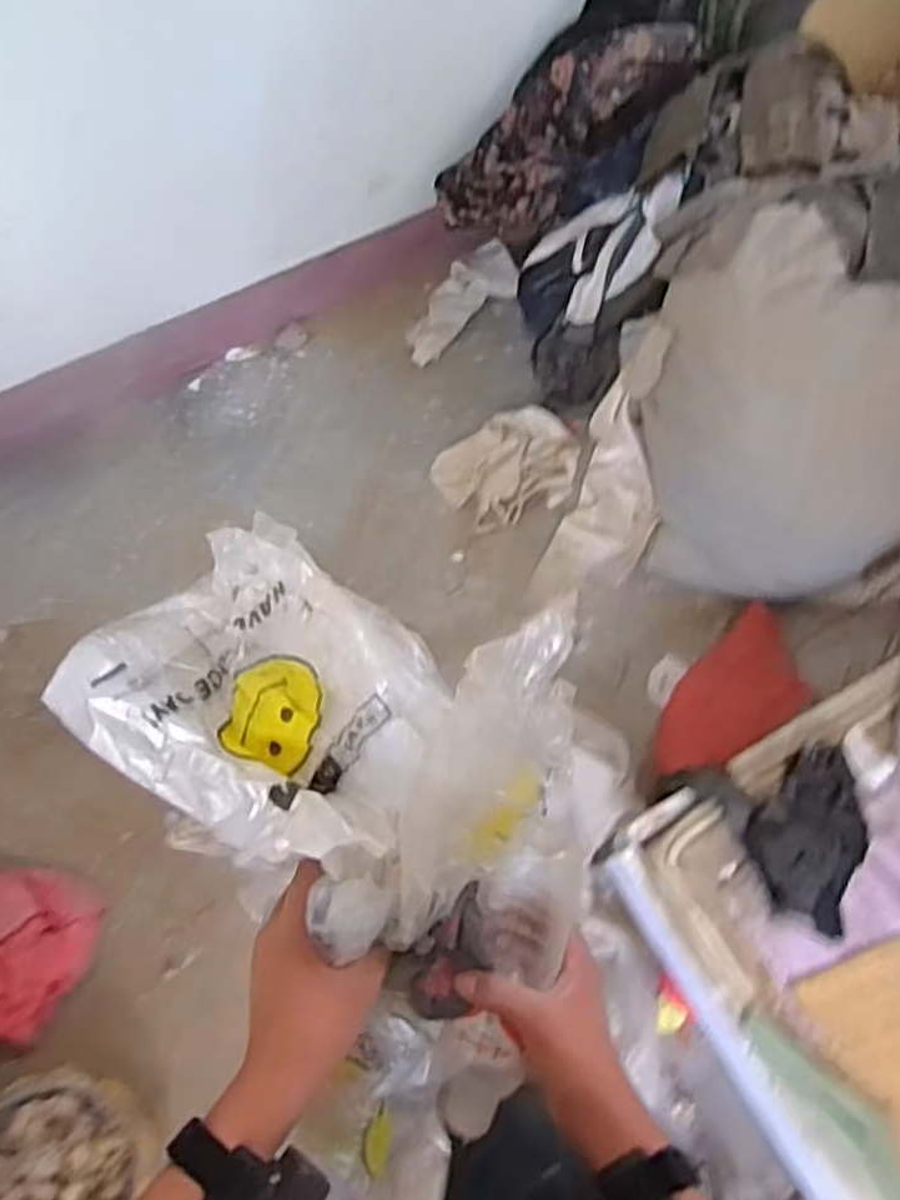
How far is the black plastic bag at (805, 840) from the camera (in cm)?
121.5
